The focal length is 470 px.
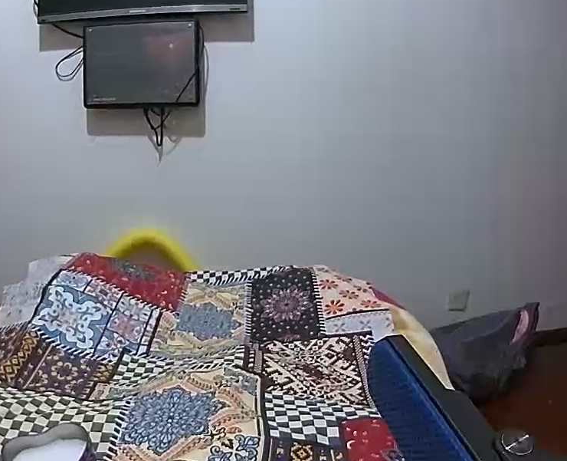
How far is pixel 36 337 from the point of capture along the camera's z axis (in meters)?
0.672

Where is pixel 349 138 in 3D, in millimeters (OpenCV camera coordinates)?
(238, -314, 1628)

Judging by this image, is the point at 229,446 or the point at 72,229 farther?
the point at 72,229

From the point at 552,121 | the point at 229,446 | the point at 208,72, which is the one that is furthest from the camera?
the point at 552,121

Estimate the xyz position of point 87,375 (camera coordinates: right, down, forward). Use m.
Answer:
(-0.291, 0.228, 0.659)

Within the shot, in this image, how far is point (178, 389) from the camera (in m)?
0.593

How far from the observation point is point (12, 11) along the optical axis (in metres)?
1.381

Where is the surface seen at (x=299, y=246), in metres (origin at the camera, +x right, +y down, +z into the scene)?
(0.060, 0.057, 1.705)

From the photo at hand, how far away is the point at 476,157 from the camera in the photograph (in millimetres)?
1693

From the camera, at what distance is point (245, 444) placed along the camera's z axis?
46.3 cm

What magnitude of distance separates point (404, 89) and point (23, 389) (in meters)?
1.495

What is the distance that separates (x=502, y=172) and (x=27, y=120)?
180.6 centimetres

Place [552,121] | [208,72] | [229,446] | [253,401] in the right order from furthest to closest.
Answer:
[552,121] > [208,72] > [253,401] > [229,446]

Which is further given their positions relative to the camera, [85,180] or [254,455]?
[85,180]

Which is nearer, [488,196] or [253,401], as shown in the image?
[253,401]

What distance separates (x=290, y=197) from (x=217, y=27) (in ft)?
2.086

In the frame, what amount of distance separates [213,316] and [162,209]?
0.782 m

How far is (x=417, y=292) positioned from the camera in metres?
1.802

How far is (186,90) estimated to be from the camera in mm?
1462

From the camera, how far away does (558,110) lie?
1.685 metres

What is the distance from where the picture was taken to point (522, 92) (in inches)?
65.10

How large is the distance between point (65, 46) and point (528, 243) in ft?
6.425

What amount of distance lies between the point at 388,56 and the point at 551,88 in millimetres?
747
